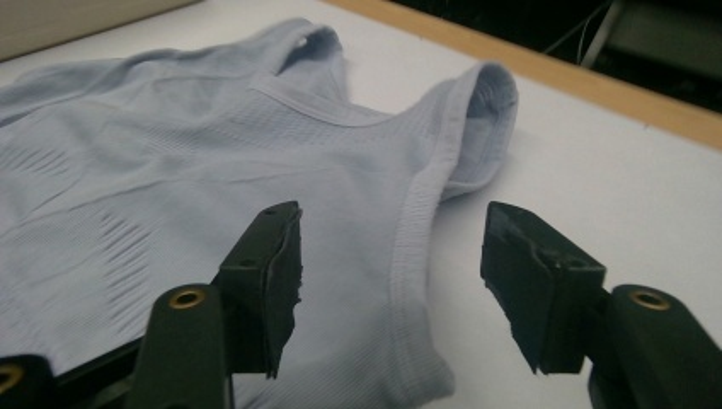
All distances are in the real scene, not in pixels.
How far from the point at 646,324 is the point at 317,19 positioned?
0.39 metres

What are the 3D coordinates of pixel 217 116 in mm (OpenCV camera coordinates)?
(-80, -49, 206)

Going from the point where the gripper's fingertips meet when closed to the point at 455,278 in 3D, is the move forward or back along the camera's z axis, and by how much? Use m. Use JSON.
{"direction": "forward", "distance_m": 0.067}

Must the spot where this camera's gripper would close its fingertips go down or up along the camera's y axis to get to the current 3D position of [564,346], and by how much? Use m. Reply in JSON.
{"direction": "down", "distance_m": 0.022}

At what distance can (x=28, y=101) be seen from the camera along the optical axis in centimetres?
23.6

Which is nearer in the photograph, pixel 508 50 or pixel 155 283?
pixel 155 283

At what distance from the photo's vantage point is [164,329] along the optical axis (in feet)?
0.19

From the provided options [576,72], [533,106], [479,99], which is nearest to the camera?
[479,99]

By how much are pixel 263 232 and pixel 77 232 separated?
125mm

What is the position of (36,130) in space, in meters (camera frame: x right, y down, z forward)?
(-0.179, -0.041, 0.203)

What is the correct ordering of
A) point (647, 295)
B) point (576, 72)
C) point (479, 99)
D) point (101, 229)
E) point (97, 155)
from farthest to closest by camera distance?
point (576, 72) > point (479, 99) > point (97, 155) > point (101, 229) > point (647, 295)

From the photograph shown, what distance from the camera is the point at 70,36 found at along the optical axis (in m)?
0.32

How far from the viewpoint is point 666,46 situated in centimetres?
124.6

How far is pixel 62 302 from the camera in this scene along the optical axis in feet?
0.45

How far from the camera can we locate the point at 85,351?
0.13 meters

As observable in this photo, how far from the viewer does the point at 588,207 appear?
0.21m

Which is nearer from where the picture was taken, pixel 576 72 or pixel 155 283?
pixel 155 283

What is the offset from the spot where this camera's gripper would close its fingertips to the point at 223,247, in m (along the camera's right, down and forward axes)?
(-0.067, 0.012, 0.046)

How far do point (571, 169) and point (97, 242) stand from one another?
261mm

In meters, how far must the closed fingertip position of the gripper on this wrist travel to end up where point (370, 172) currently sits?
0.09

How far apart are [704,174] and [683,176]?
0.051 feet

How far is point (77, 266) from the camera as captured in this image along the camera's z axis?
0.488 feet

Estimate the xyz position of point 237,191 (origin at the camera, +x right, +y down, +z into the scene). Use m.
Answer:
(-0.059, -0.006, 0.179)

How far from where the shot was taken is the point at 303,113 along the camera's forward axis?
218 millimetres

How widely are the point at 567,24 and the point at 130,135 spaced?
168.0 cm

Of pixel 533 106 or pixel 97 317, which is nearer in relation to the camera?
pixel 97 317

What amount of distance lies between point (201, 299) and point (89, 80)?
0.27 metres
